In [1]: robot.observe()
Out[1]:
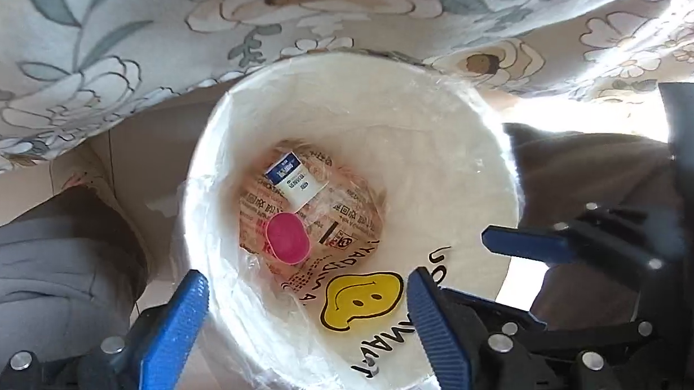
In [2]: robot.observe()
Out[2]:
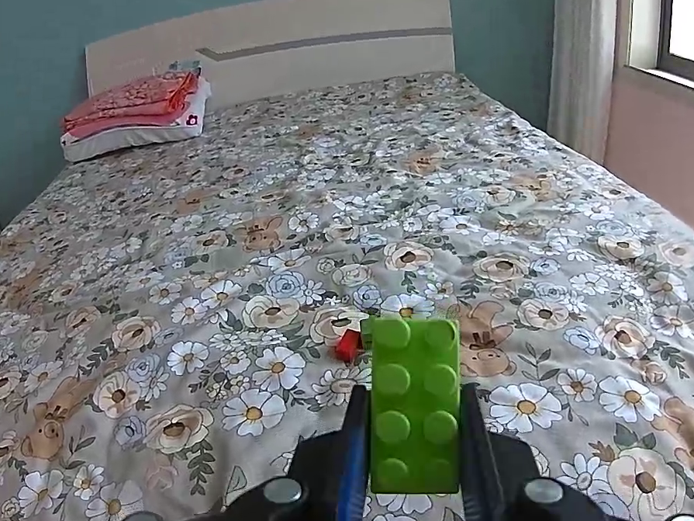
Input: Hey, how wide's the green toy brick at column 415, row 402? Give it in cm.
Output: 2.1 cm wide.
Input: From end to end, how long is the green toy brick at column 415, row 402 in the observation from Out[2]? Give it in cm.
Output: I make the green toy brick at column 415, row 402 in the observation from Out[2] about 4.2 cm.
